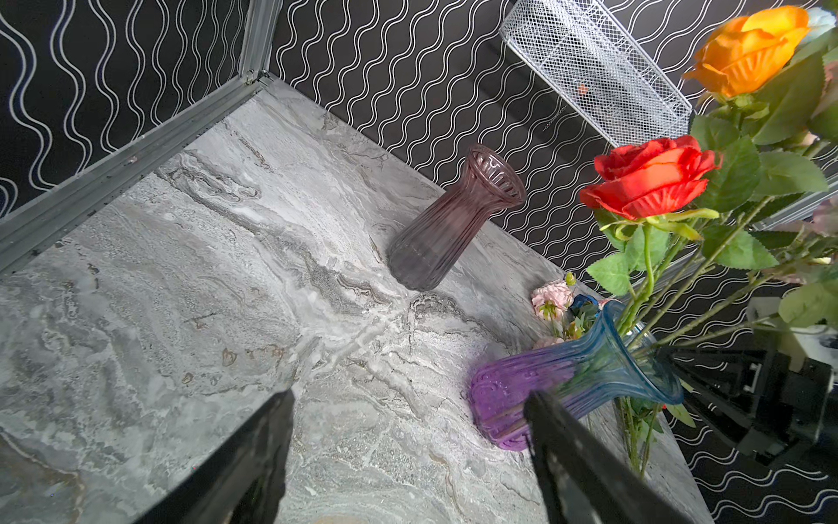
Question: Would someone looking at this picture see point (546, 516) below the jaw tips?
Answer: yes

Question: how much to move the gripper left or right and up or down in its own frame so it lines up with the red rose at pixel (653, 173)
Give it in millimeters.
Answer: right: 174 millimeters, up: 37 millimeters

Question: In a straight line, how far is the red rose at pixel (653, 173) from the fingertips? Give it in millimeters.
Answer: 232 millimeters

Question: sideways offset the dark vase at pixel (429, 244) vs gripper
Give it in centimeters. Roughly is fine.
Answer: right: 2 centimeters

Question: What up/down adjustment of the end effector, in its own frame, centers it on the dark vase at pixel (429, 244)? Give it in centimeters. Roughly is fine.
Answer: down: 10 centimeters

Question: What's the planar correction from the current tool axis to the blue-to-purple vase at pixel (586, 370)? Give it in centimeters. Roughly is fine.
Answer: right: 18 centimeters, down: 16 centimeters

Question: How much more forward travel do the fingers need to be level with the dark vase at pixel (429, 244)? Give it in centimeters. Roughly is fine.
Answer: 32 centimeters

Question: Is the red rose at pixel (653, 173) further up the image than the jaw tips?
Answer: yes

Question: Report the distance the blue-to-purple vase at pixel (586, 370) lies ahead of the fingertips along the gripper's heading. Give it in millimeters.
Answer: 156 millimeters

